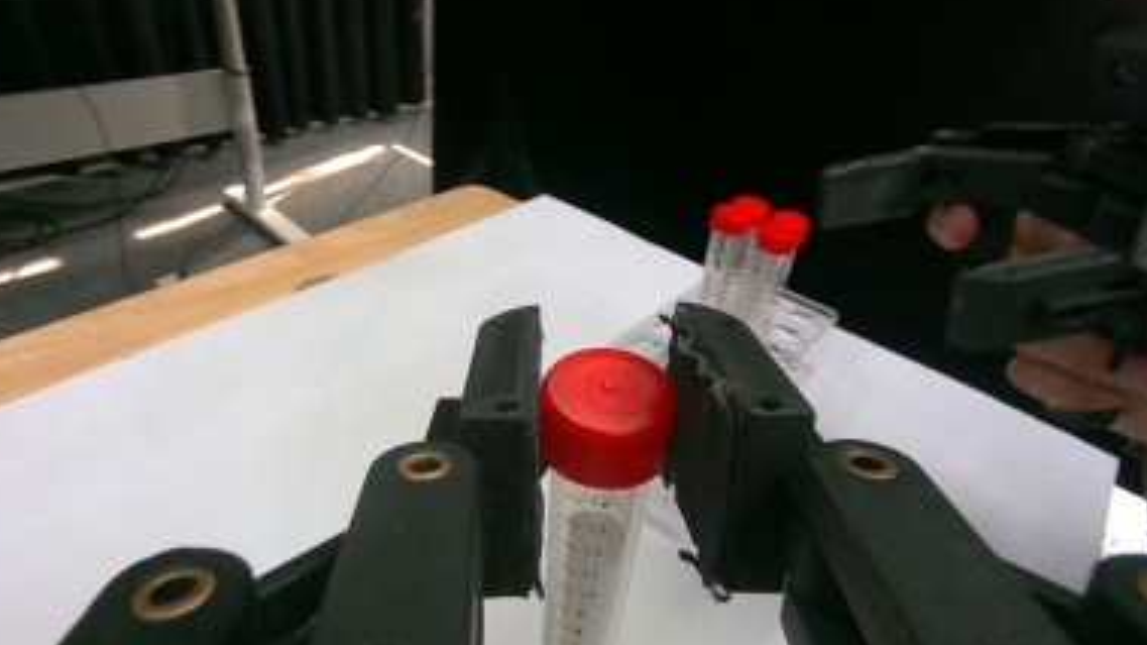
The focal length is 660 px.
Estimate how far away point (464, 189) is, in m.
0.705
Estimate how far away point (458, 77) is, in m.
1.488
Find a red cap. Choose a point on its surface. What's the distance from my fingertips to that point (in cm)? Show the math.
Where the fingertips would meet: pixel (605, 378), depth ≈ 11.2 cm
Red cap: pixel (609, 407), depth ≈ 8.3 cm
Forward = object depth − fingertip depth = 8.3 − 11.2 = -2.9 cm
Right of the fingertips ≈ -0.2 cm
Down from the fingertips ≈ 0.2 cm
Distance = √(forward² + right² + down²) = √((-2.9)² + (-0.2)² + 0.2²) = 2.9 cm
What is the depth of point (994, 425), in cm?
44.1
